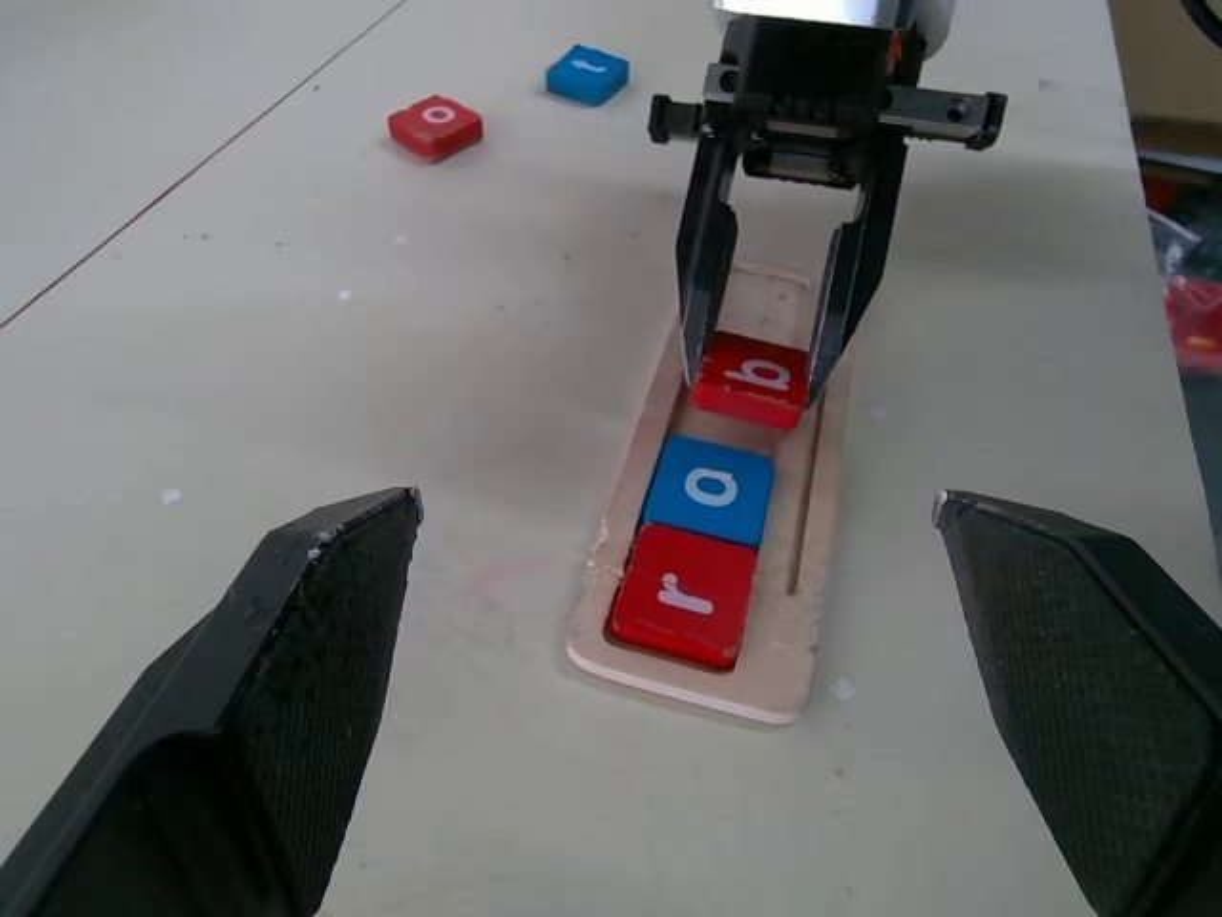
Q: Is the blue block located at (711, 488) small enough across to fit a 2 cm opening? (Y/N)
A: N.
Q: For my lab report, what is the width of the red block located at (684, 593)?
A: 3.0 cm.
Q: Kindly provide the distance between the blue block located at (711, 488) and the red block located at (684, 593).
A: 3.3 cm.
Q: From the camera, how far is the red block located at (684, 593)?
A: 17.9 cm.
